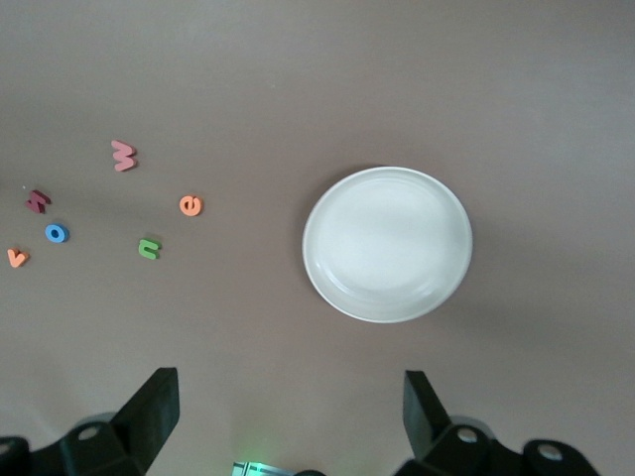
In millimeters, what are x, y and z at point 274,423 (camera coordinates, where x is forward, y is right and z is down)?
(589, -70, 285)

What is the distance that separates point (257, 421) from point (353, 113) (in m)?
0.473

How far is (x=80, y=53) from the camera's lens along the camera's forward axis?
1.396 ft

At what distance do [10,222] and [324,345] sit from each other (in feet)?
1.470

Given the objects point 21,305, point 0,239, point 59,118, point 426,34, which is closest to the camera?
point 426,34

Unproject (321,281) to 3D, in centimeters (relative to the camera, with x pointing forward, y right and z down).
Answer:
(48.5, 0.2, 5.2)

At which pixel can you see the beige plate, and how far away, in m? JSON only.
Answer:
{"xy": [387, 243], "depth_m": 0.476}

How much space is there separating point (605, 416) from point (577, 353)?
119mm

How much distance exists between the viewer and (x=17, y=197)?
486mm

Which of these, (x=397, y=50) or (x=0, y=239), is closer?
(x=397, y=50)

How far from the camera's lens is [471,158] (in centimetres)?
44.0

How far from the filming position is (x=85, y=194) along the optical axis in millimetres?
480

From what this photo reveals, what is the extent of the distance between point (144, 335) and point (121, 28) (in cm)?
39.4

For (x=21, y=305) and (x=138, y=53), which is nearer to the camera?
(x=138, y=53)

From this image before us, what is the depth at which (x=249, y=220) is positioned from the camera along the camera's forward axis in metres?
0.481

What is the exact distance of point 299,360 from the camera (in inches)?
21.54

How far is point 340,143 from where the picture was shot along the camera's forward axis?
1.453 ft

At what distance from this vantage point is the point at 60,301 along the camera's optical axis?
1.762 feet
